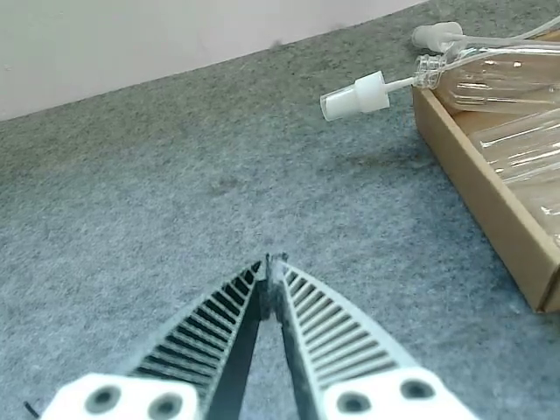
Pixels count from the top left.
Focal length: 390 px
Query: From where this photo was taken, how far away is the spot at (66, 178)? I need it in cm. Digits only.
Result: 36.6
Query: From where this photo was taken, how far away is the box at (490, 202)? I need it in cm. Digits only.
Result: 19.4
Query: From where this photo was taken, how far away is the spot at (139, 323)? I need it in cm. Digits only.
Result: 23.7
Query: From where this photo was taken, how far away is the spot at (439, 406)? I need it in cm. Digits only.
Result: 7.1
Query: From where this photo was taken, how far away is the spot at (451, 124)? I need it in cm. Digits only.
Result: 21.9
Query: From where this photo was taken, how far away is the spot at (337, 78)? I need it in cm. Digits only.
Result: 35.5
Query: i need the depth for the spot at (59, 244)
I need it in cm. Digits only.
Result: 30.5
